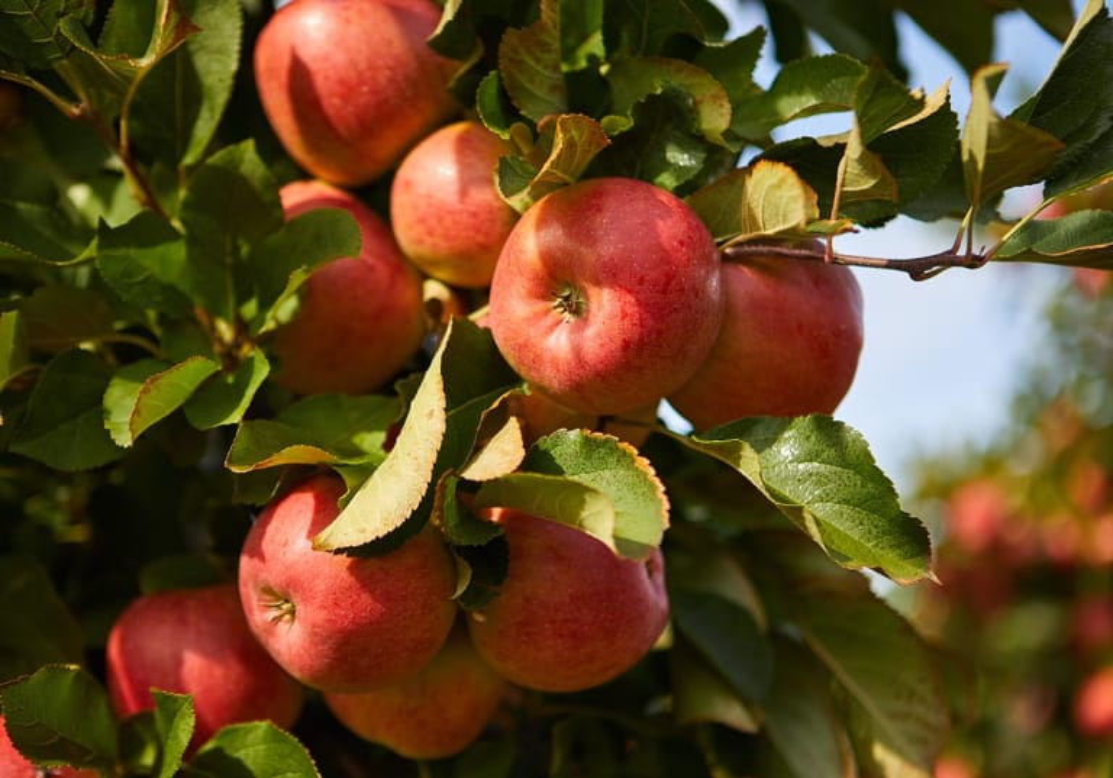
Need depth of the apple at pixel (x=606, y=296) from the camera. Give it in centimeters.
Maybe 56.9 centimeters.
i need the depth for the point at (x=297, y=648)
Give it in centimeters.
Maybe 59.4 centimeters.
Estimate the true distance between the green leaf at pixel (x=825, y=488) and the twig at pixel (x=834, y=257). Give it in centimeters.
Looks like 7.4 centimeters.
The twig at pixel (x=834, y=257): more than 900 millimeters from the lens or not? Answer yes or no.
No
